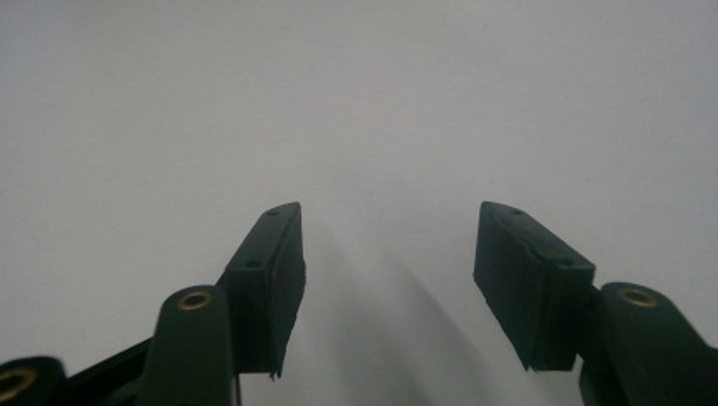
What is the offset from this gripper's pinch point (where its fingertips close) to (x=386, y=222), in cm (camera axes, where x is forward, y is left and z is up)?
(2.9, -0.2, -0.1)

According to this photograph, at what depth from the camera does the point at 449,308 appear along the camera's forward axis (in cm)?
12.2

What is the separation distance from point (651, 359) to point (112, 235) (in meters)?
0.163

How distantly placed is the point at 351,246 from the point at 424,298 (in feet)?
0.105

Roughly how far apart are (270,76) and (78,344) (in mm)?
142

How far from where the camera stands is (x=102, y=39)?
0.717 feet

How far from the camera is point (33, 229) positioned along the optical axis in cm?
14.4

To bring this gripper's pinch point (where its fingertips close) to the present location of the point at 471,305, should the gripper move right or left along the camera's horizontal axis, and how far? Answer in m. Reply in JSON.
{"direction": "right", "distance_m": 0.029}

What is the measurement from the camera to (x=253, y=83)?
0.627 feet

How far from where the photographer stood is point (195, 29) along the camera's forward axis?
0.223 metres

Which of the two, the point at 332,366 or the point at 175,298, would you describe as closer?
the point at 175,298

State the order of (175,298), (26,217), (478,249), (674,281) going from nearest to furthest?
(175,298), (478,249), (674,281), (26,217)

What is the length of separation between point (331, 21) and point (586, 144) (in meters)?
0.158

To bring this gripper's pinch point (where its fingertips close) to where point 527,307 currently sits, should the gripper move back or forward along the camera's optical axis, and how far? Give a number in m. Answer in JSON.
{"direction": "back", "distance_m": 0.039}

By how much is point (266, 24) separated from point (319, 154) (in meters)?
0.115

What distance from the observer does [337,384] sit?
110mm

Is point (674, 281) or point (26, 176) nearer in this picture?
point (674, 281)

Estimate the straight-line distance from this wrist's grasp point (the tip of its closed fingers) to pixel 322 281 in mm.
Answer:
34

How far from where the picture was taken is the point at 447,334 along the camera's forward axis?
117 millimetres

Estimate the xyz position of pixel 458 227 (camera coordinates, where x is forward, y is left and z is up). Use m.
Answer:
(0.139, -0.038, -0.009)

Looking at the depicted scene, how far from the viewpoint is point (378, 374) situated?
0.364 ft

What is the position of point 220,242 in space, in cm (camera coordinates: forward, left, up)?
(13.8, 5.2, -1.5)

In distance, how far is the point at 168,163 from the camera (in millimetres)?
161

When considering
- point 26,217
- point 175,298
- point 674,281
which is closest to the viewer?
point 175,298

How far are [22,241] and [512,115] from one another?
211 mm

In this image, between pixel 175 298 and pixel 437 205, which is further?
pixel 437 205

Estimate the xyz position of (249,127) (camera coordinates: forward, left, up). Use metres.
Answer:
(0.173, 0.051, 0.035)
